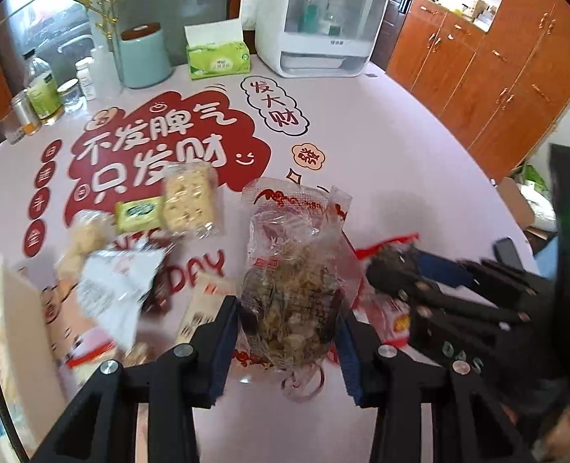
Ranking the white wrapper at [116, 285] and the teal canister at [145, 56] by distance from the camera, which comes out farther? the teal canister
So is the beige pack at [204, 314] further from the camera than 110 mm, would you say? yes
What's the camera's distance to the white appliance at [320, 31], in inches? 15.7 in
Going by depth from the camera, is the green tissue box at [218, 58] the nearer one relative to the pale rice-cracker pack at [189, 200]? no
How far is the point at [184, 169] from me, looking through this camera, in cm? 29.0 cm
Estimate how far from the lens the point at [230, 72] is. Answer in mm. 463 mm
